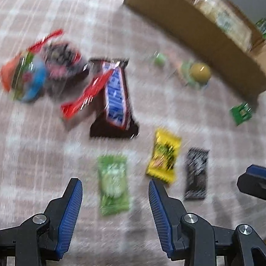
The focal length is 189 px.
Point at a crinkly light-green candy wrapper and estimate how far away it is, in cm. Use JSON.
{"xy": [113, 188], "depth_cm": 14.7}
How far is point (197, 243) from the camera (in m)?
0.060
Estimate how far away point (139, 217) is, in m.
0.147
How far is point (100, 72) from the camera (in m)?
0.150
